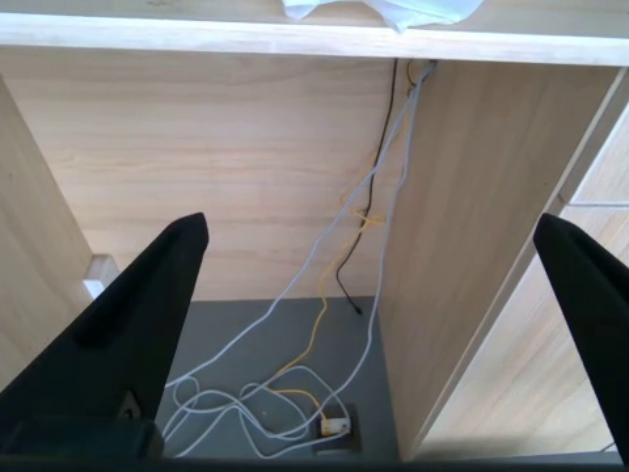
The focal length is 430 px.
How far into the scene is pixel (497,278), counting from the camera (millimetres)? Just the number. 510
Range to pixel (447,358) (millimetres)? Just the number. 675
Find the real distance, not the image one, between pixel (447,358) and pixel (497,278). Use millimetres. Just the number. 219
